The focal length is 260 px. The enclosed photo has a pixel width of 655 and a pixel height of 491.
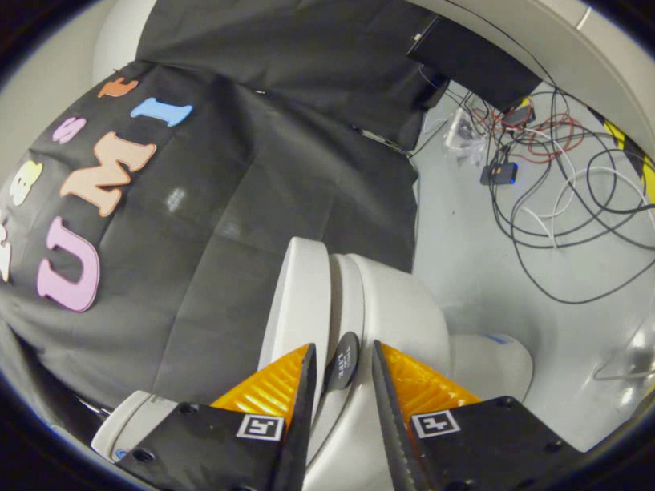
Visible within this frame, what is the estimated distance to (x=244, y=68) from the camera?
90.6 centimetres

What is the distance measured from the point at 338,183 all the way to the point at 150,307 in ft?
2.653

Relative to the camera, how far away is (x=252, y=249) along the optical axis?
79.2 centimetres

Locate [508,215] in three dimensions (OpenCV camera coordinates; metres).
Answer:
(0.403, -0.077, 0.484)

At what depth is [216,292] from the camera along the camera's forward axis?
0.708m

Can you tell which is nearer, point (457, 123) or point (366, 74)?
point (457, 123)

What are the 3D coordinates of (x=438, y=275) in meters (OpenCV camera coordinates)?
(0.323, 0.103, 0.718)

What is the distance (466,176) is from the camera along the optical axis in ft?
2.321

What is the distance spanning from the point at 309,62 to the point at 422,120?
0.636m

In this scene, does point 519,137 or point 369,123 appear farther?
point 369,123

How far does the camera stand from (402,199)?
103.1cm

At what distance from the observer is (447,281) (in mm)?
660

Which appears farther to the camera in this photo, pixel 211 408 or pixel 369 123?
pixel 369 123

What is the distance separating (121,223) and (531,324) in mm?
1102

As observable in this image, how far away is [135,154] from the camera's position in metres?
0.726

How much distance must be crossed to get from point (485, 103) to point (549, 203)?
497 millimetres

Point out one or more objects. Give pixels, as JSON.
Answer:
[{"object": "toilet lid", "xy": [298, 299]}, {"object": "small dark round disc", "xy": [341, 360]}, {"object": "seat", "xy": [348, 291]}]

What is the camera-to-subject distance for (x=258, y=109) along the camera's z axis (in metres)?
0.978
